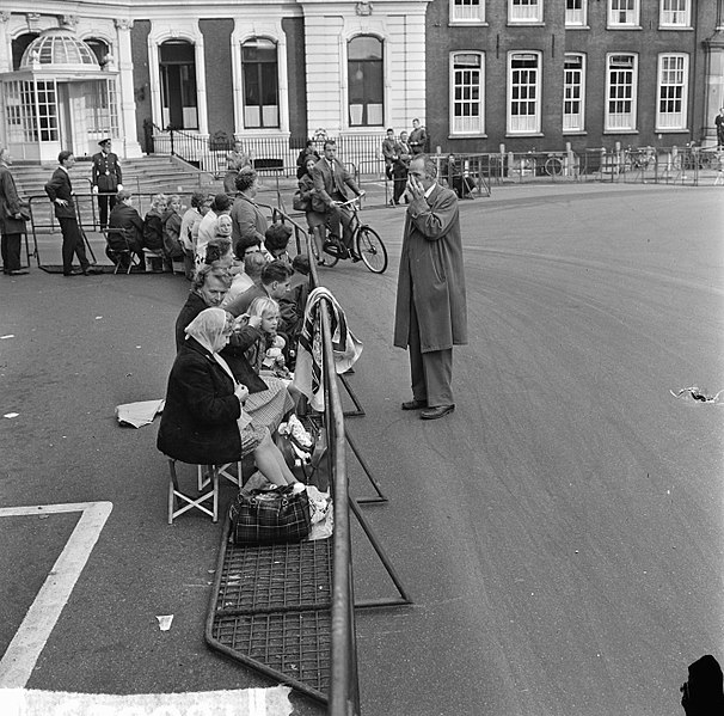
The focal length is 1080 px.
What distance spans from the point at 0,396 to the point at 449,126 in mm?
32950

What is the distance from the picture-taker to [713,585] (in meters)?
5.82

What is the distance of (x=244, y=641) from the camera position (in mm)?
5438

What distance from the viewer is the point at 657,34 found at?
4359 cm

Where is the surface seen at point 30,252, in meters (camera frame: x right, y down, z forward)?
(-6.47, -2.05, 21.06)

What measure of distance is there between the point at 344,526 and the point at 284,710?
188 centimetres

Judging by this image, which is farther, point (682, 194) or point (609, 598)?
point (682, 194)

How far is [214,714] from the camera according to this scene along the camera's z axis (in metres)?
4.78

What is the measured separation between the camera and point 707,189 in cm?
3172

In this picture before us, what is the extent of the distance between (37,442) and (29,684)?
3931 millimetres

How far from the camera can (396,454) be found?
26.7 ft

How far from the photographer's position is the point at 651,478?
7.43 metres

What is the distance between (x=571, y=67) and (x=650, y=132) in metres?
4.47

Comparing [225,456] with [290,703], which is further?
[225,456]

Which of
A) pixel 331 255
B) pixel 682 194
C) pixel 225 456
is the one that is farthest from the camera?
pixel 682 194

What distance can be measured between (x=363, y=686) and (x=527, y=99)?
3969 centimetres

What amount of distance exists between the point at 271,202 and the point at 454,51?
13867 mm

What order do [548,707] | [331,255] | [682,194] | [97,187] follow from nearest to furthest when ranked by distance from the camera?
[548,707]
[331,255]
[97,187]
[682,194]

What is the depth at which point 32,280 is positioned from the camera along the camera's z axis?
17.6 meters

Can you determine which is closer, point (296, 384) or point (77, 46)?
point (296, 384)

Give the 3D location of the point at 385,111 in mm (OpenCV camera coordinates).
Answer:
(863, -9121, 39969)

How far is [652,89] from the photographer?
44031 millimetres

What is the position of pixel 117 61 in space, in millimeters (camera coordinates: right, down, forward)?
(-8233, -9984, 36344)
